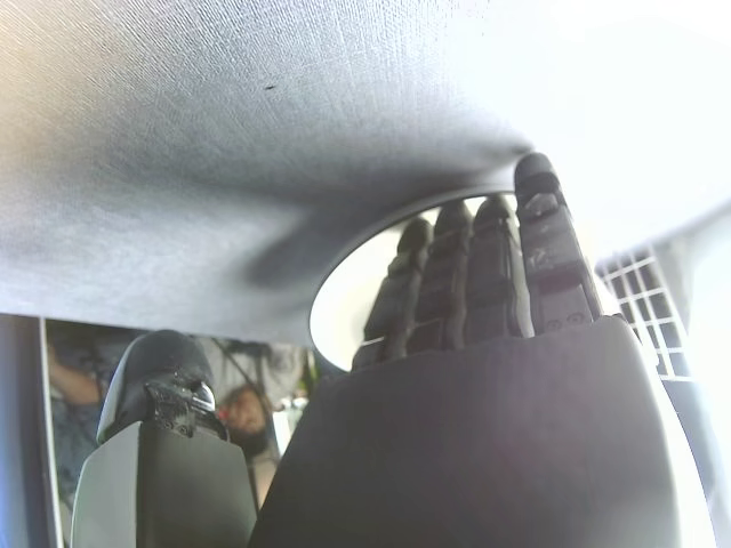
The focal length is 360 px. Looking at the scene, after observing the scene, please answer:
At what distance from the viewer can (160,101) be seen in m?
0.10

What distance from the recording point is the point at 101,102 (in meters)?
0.10

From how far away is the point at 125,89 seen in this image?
9.4 centimetres
